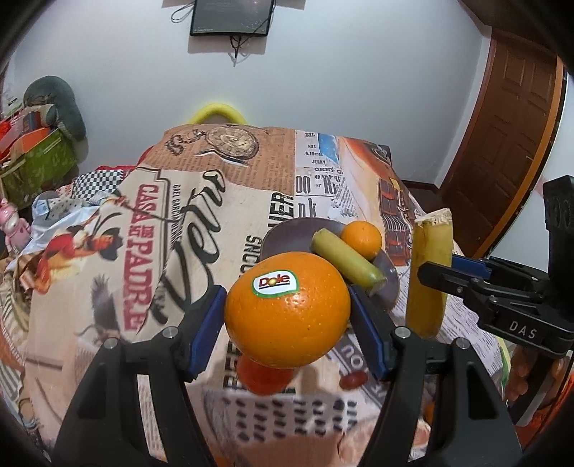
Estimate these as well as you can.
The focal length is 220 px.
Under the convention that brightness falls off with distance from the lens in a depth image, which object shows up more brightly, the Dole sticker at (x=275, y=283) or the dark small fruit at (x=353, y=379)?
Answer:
the Dole sticker
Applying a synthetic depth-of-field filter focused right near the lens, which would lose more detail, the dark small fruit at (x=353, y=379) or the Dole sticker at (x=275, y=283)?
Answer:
the dark small fruit
